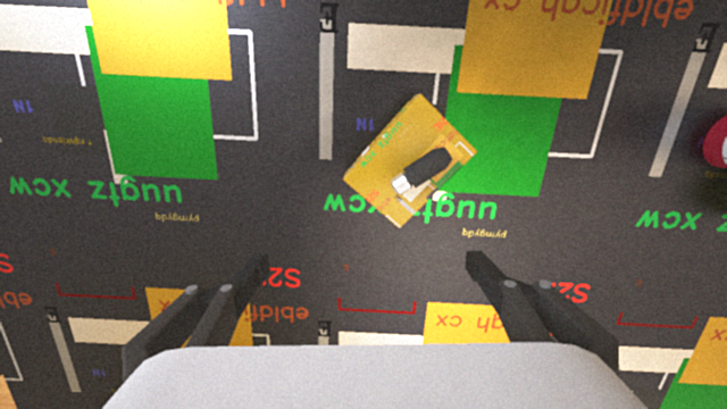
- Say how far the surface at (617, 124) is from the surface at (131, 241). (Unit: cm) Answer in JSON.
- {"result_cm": 45.8}
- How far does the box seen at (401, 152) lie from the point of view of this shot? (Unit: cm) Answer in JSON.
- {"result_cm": 23.1}
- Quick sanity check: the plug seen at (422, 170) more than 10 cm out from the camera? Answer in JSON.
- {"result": true}
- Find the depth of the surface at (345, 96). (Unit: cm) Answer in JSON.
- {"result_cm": 25.1}
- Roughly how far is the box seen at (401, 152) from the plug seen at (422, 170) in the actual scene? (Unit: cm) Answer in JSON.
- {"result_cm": 2.4}
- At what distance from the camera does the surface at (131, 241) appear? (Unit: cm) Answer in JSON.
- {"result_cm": 29.5}
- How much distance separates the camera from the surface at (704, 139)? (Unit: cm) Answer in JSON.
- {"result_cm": 25.7}
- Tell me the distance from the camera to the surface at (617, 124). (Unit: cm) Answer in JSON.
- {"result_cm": 25.4}
